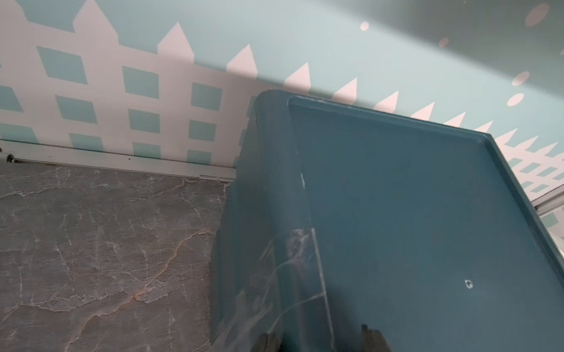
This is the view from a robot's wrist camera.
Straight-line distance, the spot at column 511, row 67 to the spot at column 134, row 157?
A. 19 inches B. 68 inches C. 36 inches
A

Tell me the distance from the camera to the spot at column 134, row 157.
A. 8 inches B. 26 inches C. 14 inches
C

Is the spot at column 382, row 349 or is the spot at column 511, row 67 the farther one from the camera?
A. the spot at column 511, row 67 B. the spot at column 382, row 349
A

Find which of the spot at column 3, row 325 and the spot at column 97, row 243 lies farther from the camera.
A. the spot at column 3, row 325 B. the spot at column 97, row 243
B

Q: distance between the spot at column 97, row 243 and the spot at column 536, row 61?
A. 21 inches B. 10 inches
A

